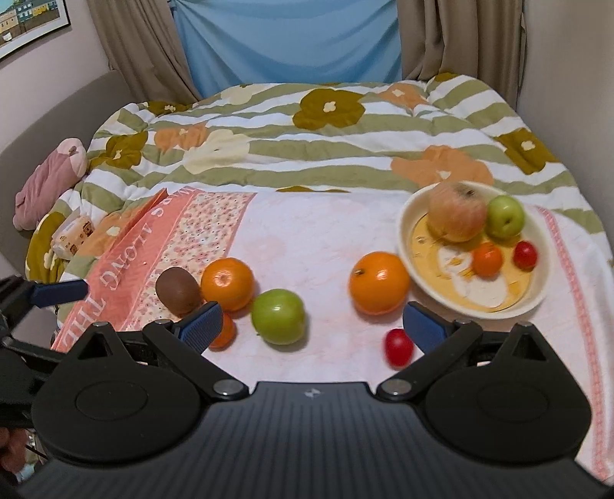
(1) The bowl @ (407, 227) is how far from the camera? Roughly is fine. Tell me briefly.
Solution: Roughly 13 in.
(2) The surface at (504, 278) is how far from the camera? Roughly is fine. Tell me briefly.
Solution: Roughly 11 in.
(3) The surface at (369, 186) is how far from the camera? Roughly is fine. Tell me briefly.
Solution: Roughly 27 in.
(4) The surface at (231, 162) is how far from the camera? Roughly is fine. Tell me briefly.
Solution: Roughly 33 in.
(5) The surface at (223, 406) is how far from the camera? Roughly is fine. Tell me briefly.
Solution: Roughly 2 in.
